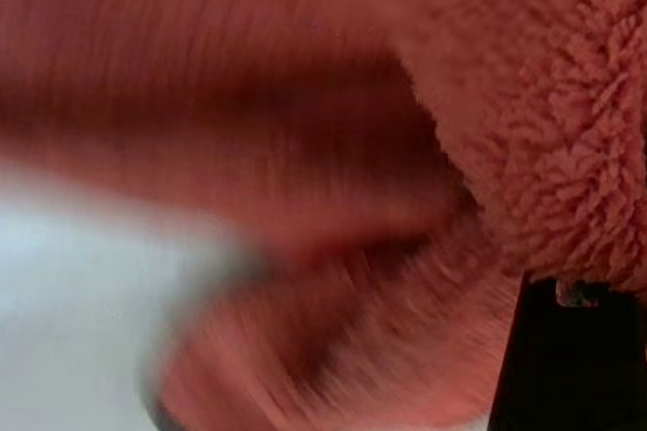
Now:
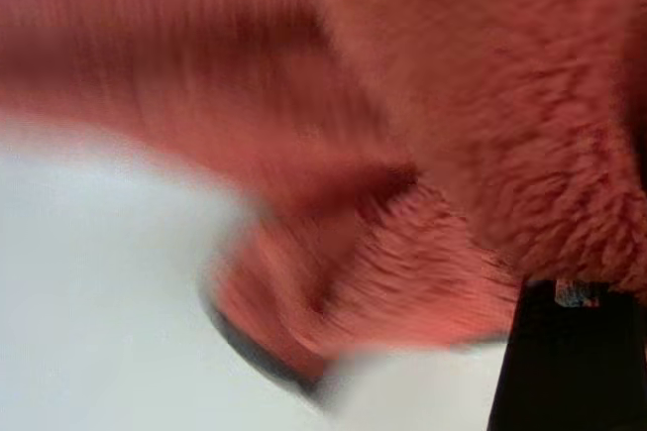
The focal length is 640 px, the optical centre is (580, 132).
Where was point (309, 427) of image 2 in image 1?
out of view
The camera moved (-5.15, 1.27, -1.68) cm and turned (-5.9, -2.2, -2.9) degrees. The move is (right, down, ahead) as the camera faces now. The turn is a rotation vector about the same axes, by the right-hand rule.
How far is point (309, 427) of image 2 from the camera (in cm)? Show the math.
Match in image 1: out of view, so can't triangulate
Estimated depth ≈ 20.8 cm
